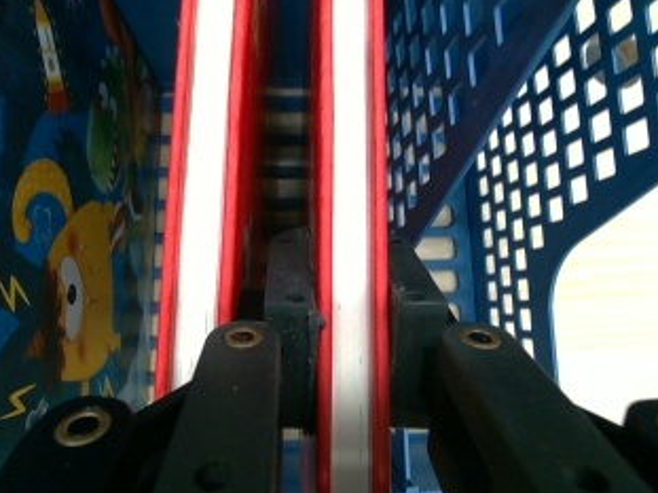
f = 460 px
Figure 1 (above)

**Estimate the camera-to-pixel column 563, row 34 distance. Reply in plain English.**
Approximately 23.5 cm.

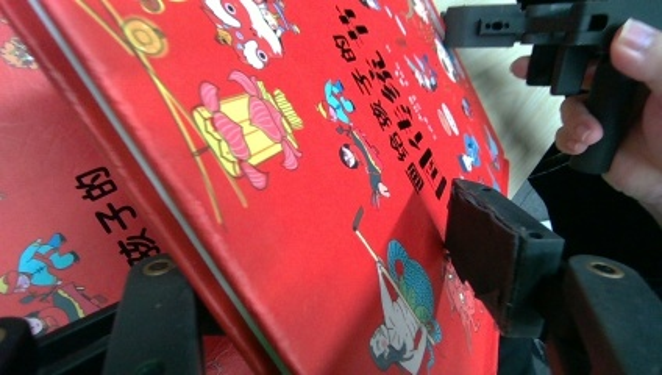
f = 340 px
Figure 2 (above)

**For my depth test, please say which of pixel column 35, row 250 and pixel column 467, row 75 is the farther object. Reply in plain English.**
It's pixel column 467, row 75.

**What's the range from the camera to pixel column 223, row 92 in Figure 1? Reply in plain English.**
That's 8.8 cm.

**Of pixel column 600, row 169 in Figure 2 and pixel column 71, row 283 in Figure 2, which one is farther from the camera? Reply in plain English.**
Pixel column 600, row 169 in Figure 2 lies farther out.

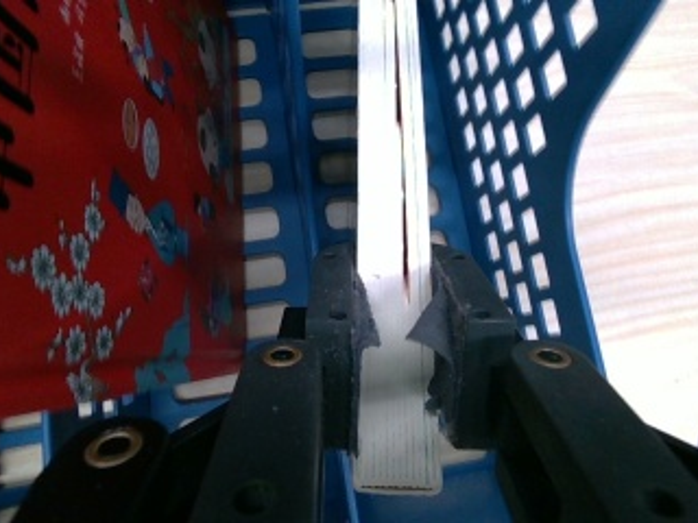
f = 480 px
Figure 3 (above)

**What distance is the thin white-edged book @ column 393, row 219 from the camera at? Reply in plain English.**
That's 10.9 cm.

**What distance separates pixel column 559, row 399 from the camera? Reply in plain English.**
The camera is 6.3 cm from pixel column 559, row 399.

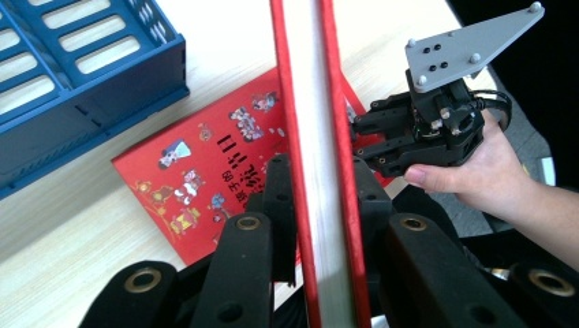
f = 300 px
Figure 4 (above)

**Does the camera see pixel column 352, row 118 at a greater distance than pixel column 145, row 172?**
Yes.

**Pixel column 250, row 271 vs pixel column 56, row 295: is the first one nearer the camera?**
Yes.

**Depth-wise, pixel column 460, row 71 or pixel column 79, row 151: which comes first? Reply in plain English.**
It's pixel column 460, row 71.

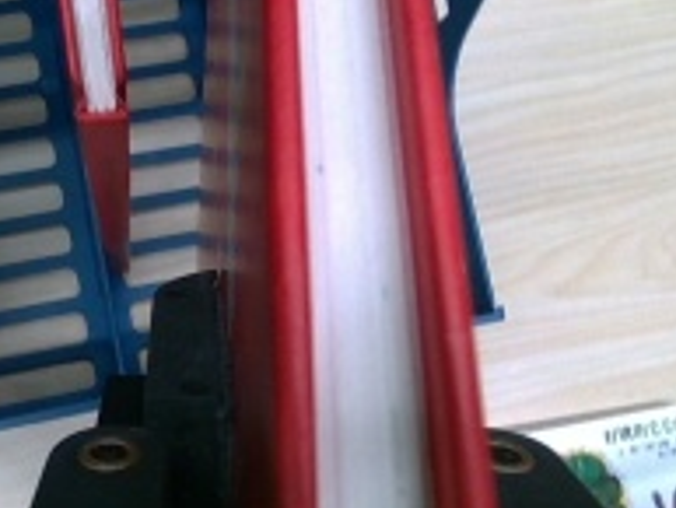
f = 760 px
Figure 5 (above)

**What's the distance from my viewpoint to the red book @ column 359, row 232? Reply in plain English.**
6.3 cm, roughly.

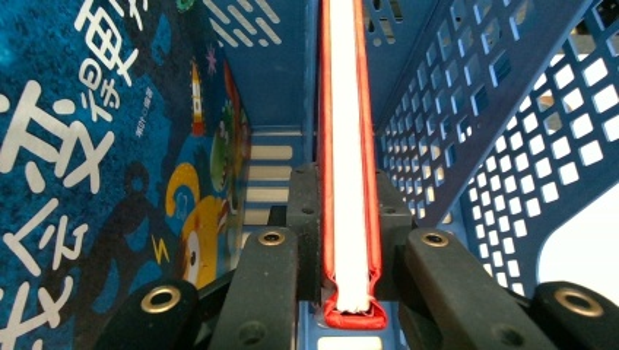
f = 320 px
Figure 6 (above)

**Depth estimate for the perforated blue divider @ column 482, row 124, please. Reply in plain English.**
Around 14.7 cm.

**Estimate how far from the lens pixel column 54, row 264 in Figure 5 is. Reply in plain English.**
Its depth is about 38.1 cm.

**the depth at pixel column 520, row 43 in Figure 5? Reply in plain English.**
Pixel column 520, row 43 in Figure 5 sits about 48.3 cm away.

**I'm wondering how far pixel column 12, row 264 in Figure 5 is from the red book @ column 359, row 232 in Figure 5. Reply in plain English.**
The distance is about 35.6 cm.

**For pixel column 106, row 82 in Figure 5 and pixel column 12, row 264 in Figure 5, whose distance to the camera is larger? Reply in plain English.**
Probably pixel column 12, row 264 in Figure 5.

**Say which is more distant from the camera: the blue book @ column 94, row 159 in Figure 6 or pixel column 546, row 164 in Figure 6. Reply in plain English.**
Pixel column 546, row 164 in Figure 6, by depth.

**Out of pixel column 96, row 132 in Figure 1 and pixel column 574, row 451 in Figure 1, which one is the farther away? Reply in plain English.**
Probably pixel column 96, row 132 in Figure 1.

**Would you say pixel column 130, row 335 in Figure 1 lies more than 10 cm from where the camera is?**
Yes.

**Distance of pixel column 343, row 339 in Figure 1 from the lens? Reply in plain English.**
The camera is 8.0 cm from pixel column 343, row 339 in Figure 1.

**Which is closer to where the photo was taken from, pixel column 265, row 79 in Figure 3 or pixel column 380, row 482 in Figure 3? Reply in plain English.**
The closer one is pixel column 380, row 482 in Figure 3.

